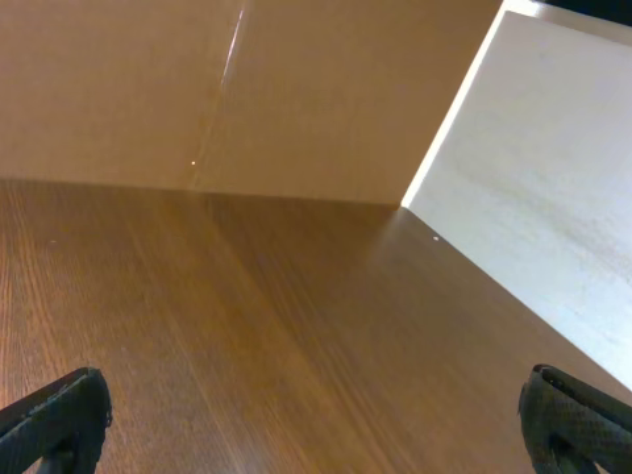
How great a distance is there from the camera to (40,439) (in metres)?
0.074

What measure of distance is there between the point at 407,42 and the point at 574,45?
0.774 ft

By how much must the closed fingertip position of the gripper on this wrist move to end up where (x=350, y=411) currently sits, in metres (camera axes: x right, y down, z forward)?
(0.027, 0.102, 0.235)

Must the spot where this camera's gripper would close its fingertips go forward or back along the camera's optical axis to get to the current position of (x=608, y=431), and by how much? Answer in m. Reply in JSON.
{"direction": "back", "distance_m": 0.028}

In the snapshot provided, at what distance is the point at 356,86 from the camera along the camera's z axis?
0.582 metres

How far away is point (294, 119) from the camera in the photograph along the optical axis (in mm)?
558

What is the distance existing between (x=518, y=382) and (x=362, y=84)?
418 millimetres

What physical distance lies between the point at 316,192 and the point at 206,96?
0.776ft

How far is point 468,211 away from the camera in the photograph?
28.08 inches

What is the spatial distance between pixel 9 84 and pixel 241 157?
0.811 ft

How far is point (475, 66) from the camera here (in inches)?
27.18

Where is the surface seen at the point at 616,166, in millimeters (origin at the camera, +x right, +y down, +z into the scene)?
(395, -92, 548)

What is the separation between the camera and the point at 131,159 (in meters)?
0.473

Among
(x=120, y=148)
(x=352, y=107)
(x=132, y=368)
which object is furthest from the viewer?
(x=352, y=107)

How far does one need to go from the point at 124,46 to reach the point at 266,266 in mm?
254

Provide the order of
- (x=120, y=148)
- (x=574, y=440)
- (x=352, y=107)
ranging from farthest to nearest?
(x=352, y=107) → (x=120, y=148) → (x=574, y=440)

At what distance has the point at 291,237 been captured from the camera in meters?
0.534

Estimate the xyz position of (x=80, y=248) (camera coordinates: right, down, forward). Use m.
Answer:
(-0.205, 0.010, 0.374)

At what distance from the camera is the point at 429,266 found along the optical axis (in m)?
0.618

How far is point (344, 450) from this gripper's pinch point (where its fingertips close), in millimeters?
234

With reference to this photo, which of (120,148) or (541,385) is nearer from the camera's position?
(541,385)

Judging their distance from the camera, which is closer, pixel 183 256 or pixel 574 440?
pixel 574 440

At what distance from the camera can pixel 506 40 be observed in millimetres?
662

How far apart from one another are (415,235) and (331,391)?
1.341 feet

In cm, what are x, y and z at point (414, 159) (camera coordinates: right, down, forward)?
(17.2, -13.4, 74.4)

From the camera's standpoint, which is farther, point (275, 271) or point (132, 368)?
point (275, 271)

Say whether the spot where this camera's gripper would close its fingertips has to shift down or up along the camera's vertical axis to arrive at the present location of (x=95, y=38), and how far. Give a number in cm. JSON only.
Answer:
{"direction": "up", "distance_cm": 21.5}
